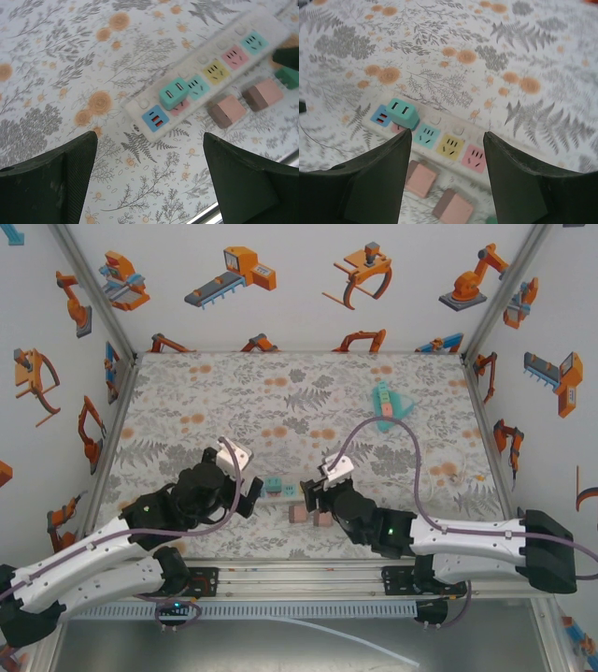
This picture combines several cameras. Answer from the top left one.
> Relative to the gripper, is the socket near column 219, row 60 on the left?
no
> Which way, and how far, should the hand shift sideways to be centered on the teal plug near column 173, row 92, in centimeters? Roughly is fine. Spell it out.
three centimetres to the right
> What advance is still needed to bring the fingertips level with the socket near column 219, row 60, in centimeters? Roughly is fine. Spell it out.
eighteen centimetres
